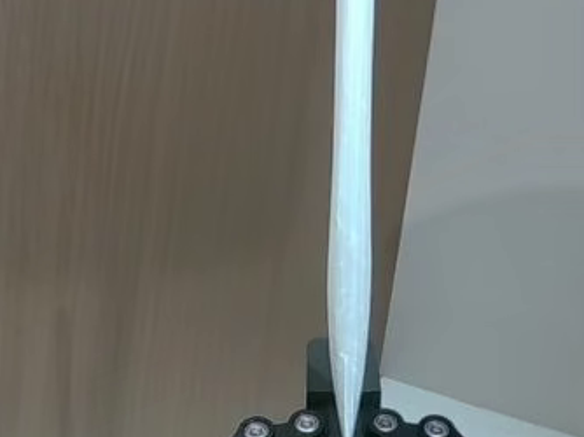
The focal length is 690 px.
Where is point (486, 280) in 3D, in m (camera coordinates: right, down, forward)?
(0.200, 0.063, 0.703)

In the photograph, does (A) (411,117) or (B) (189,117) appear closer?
(B) (189,117)

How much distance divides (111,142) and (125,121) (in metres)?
0.013

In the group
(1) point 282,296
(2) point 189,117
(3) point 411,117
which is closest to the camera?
(2) point 189,117

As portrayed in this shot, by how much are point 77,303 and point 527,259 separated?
1.544ft

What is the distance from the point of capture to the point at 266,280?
516mm

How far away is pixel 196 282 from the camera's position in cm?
44.1

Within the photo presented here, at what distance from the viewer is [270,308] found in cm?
53.3

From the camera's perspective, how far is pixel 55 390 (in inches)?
14.10

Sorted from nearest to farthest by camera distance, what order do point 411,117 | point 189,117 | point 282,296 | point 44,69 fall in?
point 44,69
point 189,117
point 282,296
point 411,117

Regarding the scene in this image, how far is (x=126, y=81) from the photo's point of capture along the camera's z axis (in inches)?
13.64

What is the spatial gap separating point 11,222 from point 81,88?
70 mm

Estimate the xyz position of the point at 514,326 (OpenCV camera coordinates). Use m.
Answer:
(0.226, 0.109, 0.693)

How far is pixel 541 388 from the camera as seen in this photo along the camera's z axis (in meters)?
0.688

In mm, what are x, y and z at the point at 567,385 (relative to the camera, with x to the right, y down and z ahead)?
(272, 164, 673)

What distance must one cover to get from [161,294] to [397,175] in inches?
13.91

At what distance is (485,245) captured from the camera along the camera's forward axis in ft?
2.296

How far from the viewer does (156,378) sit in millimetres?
432

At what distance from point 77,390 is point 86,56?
17.6cm

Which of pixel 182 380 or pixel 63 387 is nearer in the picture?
pixel 63 387

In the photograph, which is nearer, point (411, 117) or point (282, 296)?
point (282, 296)

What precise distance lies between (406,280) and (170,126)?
0.434m

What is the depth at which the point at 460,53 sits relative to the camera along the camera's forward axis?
68.5 cm
